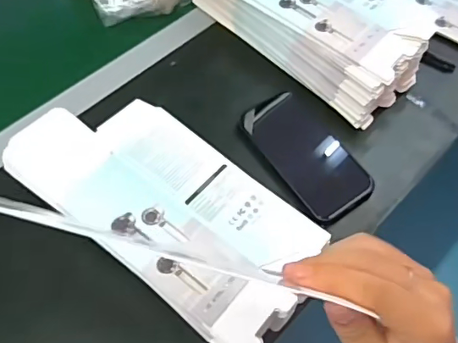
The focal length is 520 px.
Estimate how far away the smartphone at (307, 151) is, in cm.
53.0
